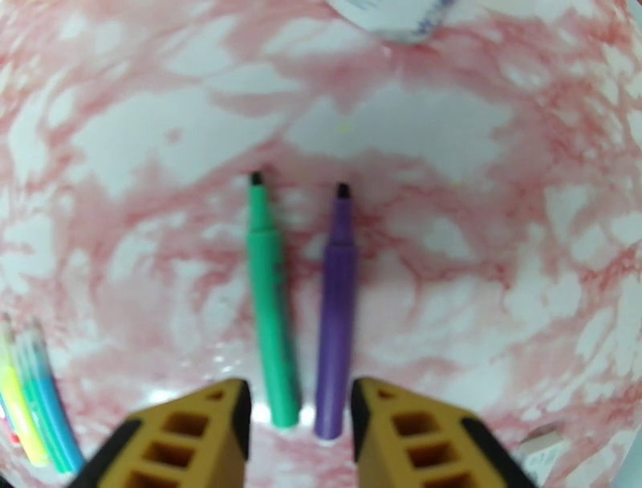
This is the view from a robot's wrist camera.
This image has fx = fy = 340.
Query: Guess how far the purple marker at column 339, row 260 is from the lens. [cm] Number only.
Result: 13.6
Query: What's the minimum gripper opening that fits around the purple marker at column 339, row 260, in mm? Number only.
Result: 13
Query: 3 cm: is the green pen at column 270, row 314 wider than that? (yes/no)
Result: No.
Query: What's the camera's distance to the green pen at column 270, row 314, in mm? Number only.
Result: 138
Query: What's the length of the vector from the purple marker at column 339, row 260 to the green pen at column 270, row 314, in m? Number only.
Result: 0.037
